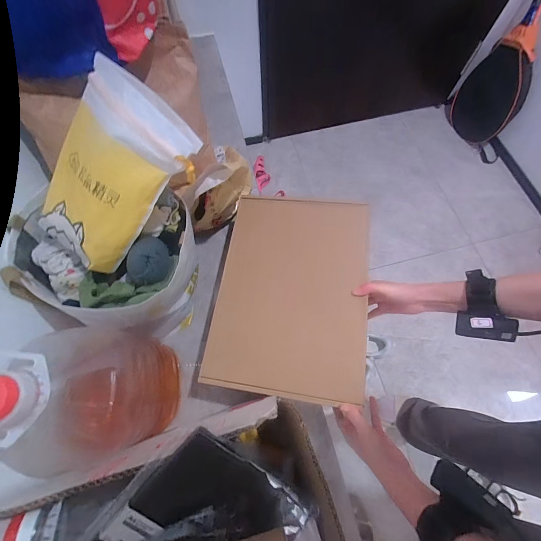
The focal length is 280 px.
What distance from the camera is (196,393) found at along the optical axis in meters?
0.554

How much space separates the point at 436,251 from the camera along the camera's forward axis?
121.7 cm

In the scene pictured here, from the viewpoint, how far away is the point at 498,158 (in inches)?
54.13

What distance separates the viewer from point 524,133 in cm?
137.1

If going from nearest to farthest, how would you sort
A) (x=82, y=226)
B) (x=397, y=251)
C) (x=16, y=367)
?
1. (x=16, y=367)
2. (x=82, y=226)
3. (x=397, y=251)

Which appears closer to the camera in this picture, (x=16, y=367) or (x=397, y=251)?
(x=16, y=367)

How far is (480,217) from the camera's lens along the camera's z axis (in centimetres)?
129.8

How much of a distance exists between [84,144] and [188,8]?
119.0 centimetres

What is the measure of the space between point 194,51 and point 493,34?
1.368m

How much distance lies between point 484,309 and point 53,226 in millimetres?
647

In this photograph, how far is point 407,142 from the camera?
4.748 ft

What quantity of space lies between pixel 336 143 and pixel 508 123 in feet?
2.631

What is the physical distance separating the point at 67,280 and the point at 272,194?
1007mm

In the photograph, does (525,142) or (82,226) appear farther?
(525,142)

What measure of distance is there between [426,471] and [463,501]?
75.1 centimetres

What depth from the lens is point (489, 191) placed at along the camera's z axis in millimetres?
1341

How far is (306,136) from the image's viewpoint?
4.677ft

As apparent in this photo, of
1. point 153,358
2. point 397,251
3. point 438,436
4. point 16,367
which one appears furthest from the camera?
point 397,251

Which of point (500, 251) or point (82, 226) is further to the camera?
point (500, 251)

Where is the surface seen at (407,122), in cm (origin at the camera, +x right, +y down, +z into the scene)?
(75.0, -81.2, 152.0)

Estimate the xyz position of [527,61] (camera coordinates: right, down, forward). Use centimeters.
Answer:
(108.8, -88.7, 117.5)

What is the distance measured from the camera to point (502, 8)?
1176 millimetres

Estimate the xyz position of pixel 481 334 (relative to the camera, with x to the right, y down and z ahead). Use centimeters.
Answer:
(30.1, 9.1, 39.5)
